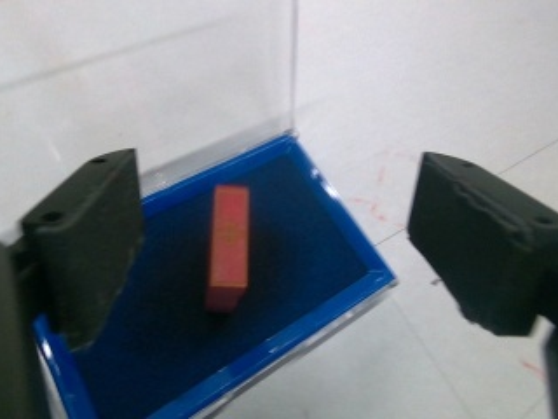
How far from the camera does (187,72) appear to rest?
208 mm

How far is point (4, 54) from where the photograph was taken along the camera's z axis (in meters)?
0.187

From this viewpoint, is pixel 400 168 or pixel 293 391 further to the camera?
pixel 400 168

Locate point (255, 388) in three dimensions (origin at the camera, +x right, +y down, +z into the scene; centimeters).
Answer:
(-1.0, 7.1, 14.9)

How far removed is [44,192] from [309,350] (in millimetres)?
135

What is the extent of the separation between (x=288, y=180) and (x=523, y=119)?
0.562 ft

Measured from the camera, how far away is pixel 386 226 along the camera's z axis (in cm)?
19.3

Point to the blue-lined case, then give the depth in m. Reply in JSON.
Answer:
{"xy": [335, 262], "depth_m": 0.163}

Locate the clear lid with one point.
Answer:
(98, 86)

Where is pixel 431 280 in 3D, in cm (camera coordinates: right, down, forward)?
(7.2, 3.4, 18.6)

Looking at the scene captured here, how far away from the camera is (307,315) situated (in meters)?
0.150

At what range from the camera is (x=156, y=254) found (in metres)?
0.149

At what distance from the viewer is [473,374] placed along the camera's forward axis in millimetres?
171

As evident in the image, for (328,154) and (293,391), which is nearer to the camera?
(293,391)

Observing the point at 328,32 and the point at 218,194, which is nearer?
the point at 218,194

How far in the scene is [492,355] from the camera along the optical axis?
0.177 m

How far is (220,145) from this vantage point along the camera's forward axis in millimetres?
193

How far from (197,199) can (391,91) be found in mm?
142

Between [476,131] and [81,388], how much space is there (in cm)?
24.2
